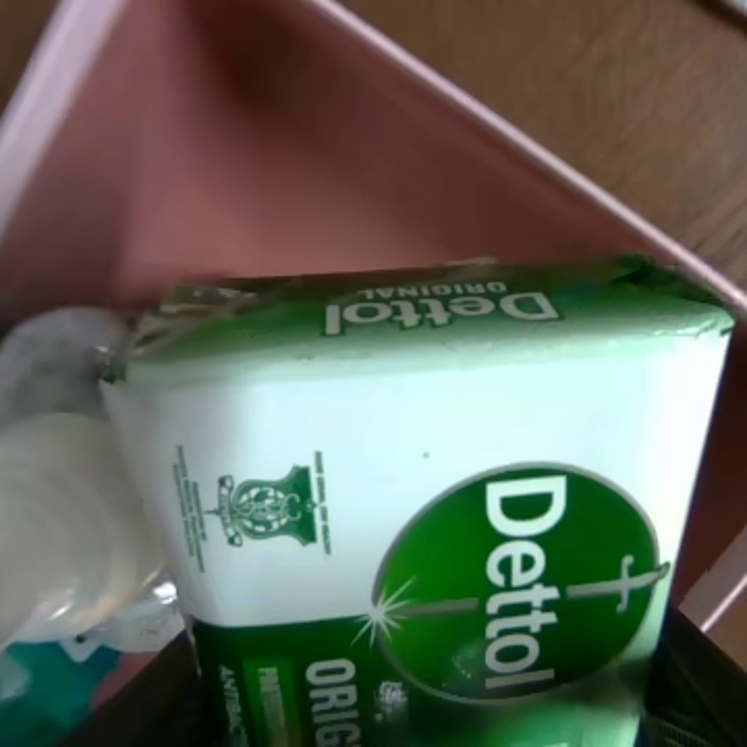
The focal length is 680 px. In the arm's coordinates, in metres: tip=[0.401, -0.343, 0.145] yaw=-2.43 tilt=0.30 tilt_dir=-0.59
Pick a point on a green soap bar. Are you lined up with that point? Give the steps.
Green soap bar: pixel (445, 517)
Going straight down, the gripper lands at: (438, 613)
Offset right in the image ≈ 0.003 m
Offset up in the image ≈ 0.025 m
Image right, in the arm's axes = (cos(yaw), sin(yaw)) = (cos(-2.43), sin(-2.43)) = (-0.757, -0.653)
Image up, in the arm's axes = (-sin(yaw), cos(yaw)) = (0.653, -0.757)
Move = offset right × image right + offset up × image up = 0.003 × (-0.757, -0.653) + 0.025 × (0.653, -0.757) = (0.014, -0.021) m
Goal = tip + move = (0.401, -0.343) + (0.014, -0.021) = (0.415, -0.364) m
Length of the move = √(0.014² + (-0.021)²) = 0.025 m
Lined up (within 0.02 m)? 0.025 ≥ 0.02, so no
